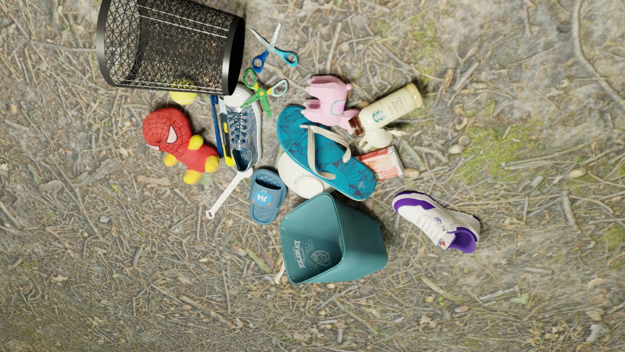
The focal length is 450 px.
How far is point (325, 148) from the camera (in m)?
1.03
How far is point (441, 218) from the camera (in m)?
1.10
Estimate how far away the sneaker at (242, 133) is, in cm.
110.6
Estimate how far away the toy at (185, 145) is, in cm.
116.0
